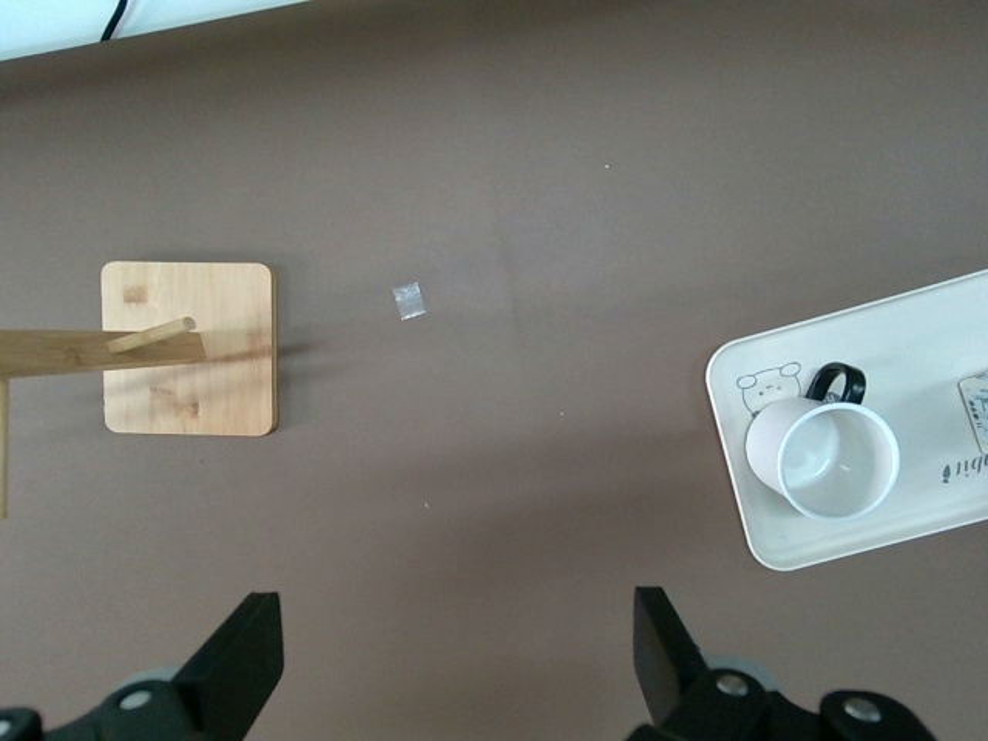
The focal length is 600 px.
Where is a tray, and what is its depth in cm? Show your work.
Location: (729, 448)
Edge pixels: (841, 310), (902, 542)
Size in the image = sqrt((902 - 841)^2 + (542 - 310)^2) = 240 px
True size ≈ 22.4 cm
Depth = focal length * true size / size in the image = 600 * 22.4 / 240 = 56.0 cm
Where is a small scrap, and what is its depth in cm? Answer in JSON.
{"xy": [408, 300], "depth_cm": 55.2}
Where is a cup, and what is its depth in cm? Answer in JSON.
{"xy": [835, 462], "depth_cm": 54.6}
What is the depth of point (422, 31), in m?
0.537
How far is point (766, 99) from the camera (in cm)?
53.1
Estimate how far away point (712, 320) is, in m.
0.545
